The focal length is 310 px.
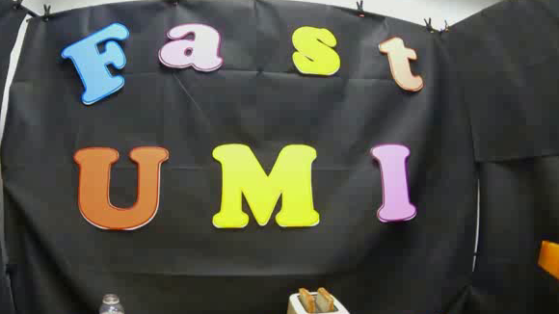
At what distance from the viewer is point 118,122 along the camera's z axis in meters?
0.851

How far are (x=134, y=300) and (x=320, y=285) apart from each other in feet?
1.857

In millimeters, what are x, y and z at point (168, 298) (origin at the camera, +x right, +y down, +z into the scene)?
(-305, 466, 760)

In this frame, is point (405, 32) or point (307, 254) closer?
point (307, 254)

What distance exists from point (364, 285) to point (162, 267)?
629 mm

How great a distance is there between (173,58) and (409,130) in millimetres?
854

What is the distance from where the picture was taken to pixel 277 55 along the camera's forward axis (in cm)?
103.9

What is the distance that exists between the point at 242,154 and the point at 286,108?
235 mm

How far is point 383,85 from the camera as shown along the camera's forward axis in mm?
1077

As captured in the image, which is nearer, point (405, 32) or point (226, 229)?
point (226, 229)

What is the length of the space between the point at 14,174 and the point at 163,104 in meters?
0.562

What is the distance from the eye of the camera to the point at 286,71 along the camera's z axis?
3.398 ft

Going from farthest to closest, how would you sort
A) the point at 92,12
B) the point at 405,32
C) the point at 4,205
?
the point at 405,32 > the point at 92,12 > the point at 4,205

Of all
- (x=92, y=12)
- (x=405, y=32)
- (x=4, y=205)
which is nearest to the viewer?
(x=4, y=205)

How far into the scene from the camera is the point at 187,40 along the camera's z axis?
3.199 feet

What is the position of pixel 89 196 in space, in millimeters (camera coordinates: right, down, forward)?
(-555, 125, 771)

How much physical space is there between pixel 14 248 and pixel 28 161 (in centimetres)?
33.7

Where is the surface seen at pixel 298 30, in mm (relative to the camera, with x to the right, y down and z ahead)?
(102, -546, 1089)

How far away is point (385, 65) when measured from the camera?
1.115m

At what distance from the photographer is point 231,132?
3.079 ft

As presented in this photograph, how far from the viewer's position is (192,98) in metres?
0.927

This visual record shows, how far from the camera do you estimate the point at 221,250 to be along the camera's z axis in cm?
83.2

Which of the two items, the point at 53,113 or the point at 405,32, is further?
the point at 405,32
